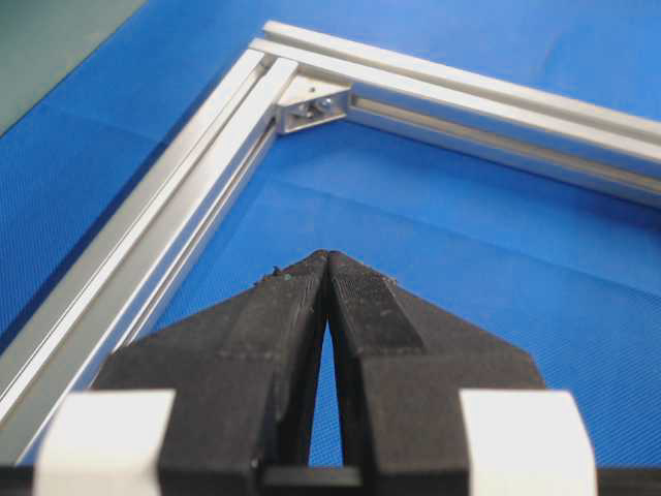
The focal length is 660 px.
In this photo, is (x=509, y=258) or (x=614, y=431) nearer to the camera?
(x=614, y=431)

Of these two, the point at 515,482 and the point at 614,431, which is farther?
the point at 614,431

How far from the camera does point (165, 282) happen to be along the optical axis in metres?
0.264

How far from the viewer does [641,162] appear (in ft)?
1.022

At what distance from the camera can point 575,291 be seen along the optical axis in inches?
11.37

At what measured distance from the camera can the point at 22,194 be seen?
30.8 centimetres

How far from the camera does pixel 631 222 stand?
0.318 m

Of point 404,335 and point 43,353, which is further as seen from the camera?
point 43,353

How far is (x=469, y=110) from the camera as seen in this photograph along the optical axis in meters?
0.321

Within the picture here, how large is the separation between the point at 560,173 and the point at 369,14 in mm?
170

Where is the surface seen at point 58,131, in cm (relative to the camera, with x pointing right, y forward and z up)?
(-13.4, 33.7, 5.8)

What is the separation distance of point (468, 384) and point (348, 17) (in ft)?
1.255

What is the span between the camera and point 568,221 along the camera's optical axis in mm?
316

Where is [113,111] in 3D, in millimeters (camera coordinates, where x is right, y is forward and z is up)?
(-109, 349, 71)

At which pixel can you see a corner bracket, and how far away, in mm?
(311, 109), 338 mm

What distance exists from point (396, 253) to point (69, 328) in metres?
0.141

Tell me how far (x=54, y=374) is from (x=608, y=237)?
24.9 centimetres

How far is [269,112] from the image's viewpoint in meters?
0.320
